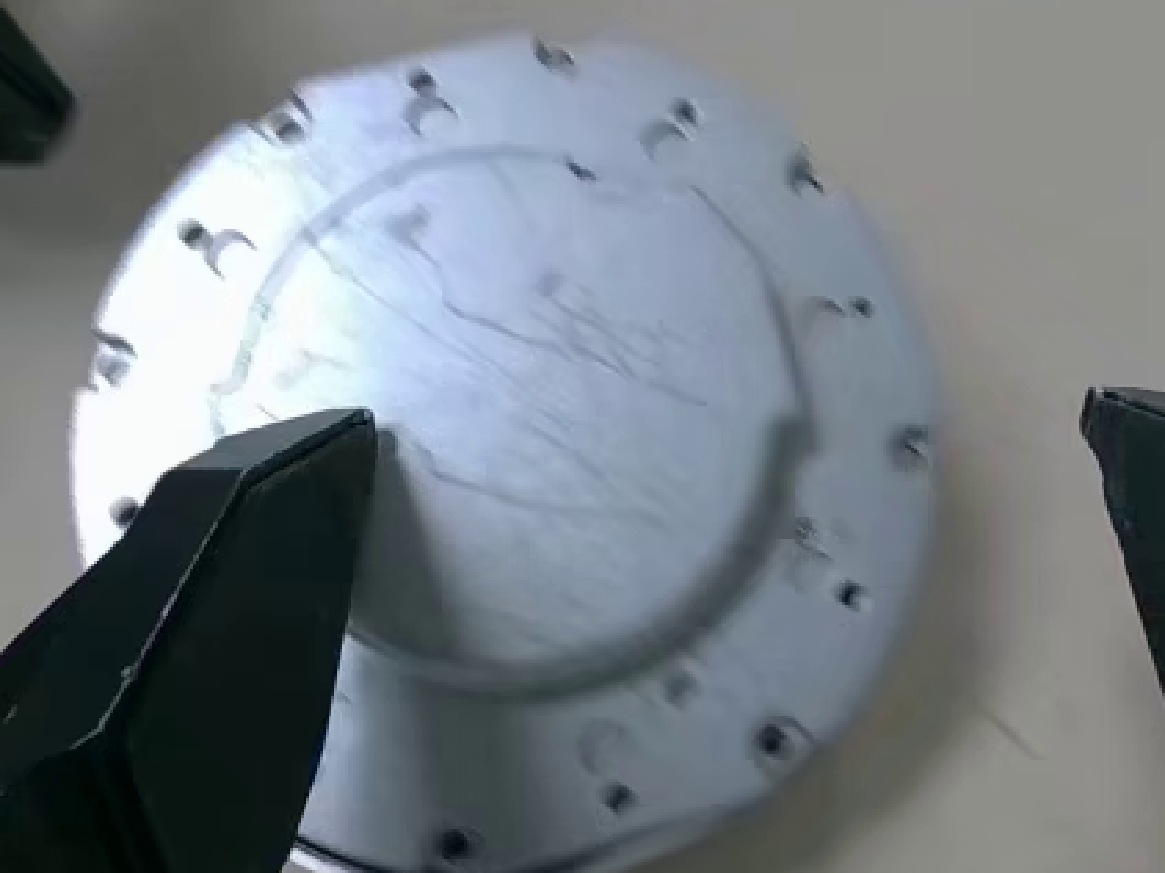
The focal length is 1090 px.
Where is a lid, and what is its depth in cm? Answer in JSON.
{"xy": [536, 459], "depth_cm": 10.3}
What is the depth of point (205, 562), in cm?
6.9
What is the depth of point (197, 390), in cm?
10.8
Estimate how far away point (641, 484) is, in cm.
10.1
